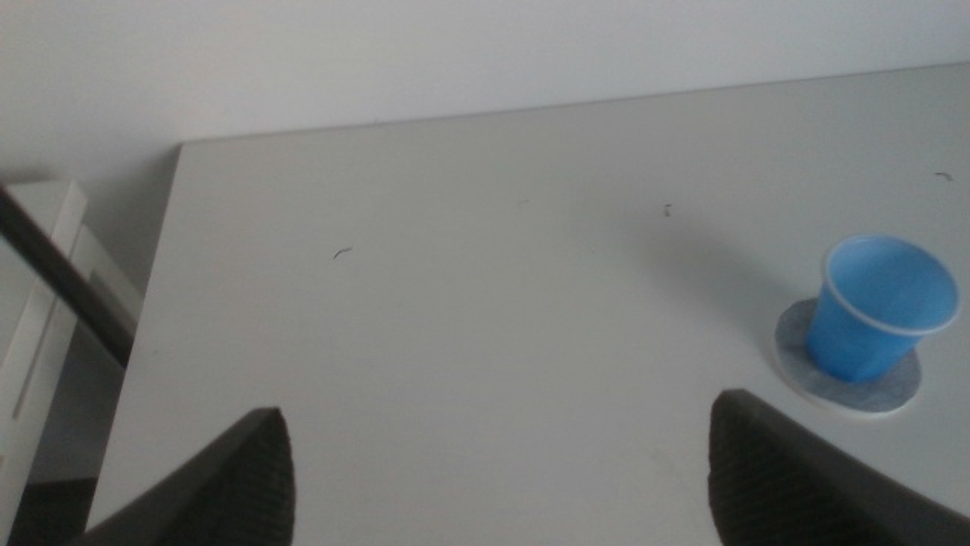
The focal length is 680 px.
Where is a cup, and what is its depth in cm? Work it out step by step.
Pixel: (879, 305)
Edge pixels: (807, 351), (930, 255)
Size in pixels = √((930 − 807)² + (351 − 255)²) = 156 px
Actual size ≈ 8.8 cm
Depth = focal length × actual size ÷ size in pixels = 680 × 8.8 ÷ 156 = 38.4 cm
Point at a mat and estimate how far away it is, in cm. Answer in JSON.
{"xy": [804, 372], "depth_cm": 43.1}
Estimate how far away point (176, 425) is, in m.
0.438
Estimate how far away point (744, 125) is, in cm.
59.1
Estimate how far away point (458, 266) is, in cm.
50.7
